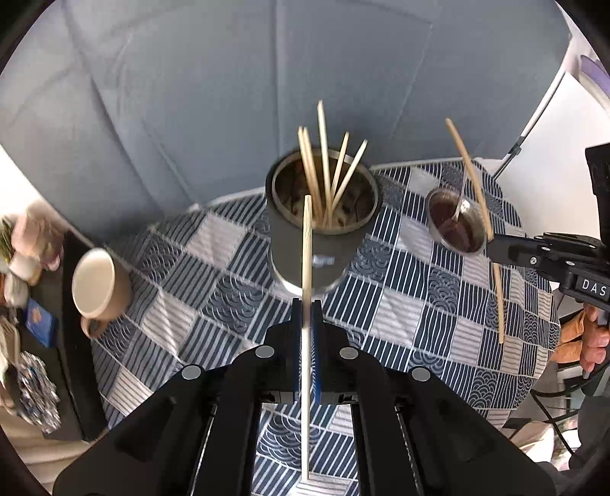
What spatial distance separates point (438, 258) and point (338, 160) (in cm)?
26.5

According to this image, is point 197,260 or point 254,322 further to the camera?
point 197,260

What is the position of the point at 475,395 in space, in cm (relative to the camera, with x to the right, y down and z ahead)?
(29.0, 24.9, 25.6)

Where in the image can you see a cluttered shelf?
[23, 305]

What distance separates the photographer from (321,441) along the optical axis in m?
0.23

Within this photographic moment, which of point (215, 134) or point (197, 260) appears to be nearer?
point (215, 134)

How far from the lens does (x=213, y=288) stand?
310 mm

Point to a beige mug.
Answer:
(97, 284)

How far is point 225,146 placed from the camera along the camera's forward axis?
27.6 centimetres

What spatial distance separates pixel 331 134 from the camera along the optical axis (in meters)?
0.32

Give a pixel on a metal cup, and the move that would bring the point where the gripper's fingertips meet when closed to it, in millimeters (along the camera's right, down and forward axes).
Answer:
(455, 221), offset (295, -88, 256)

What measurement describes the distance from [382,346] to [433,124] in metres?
0.40

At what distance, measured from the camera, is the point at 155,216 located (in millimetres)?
333

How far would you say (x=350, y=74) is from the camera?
0.751 feet

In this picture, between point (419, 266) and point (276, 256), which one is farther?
point (419, 266)

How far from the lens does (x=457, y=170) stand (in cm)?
47.3

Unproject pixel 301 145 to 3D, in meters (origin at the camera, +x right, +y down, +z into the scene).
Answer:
(-0.003, -0.100, 0.214)

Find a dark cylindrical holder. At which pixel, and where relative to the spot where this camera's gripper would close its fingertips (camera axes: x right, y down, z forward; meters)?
(341, 247), offset (0.033, -0.036, 0.076)

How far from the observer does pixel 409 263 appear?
13.96 inches

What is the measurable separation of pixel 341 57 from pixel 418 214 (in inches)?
12.06

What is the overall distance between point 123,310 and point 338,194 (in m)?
0.34
